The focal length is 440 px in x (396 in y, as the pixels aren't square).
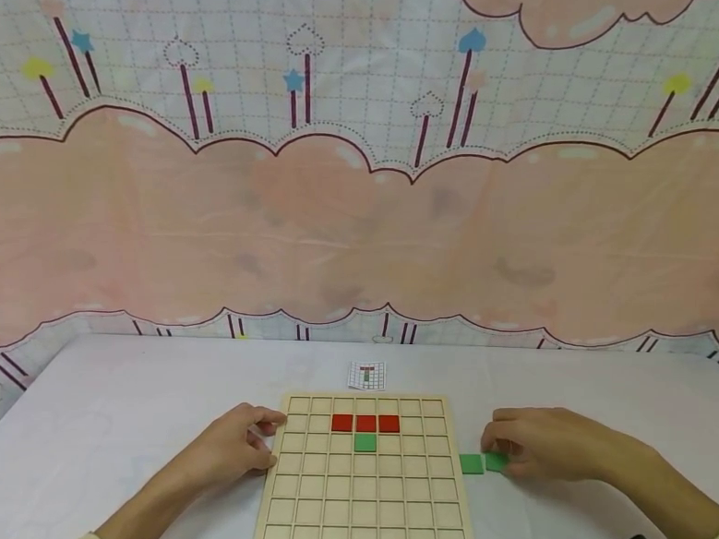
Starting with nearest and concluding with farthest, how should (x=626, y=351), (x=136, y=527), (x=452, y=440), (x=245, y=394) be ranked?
(x=136, y=527)
(x=452, y=440)
(x=245, y=394)
(x=626, y=351)

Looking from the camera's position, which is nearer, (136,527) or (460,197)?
(136,527)

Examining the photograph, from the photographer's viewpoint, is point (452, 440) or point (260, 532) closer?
point (260, 532)

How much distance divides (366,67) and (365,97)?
0.095ft

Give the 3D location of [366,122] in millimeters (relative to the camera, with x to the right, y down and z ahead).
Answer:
(7, -164, 454)

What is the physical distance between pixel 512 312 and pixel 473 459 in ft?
0.77

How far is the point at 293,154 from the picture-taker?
19.03 inches

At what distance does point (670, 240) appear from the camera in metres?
0.55

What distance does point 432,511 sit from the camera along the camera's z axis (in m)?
0.46

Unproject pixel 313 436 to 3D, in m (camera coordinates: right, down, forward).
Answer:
(-0.057, 0.230, 0.540)

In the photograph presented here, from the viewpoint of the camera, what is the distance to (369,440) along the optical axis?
536 mm

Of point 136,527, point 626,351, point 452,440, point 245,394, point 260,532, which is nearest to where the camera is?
point 136,527

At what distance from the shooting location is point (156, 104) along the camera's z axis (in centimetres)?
44.6

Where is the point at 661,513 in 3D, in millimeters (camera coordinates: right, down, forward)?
(255, 228, 366)

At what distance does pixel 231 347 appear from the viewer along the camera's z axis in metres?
0.68

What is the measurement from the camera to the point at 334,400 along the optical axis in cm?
59.0

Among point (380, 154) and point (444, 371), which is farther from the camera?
point (444, 371)

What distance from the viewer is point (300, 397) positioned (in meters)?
0.59

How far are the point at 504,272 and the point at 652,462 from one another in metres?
0.28

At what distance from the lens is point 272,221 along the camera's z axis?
54.9 centimetres

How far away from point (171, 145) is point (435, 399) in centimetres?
47.1

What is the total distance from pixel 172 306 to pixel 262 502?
0.34 meters

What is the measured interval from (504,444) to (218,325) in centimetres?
44.4
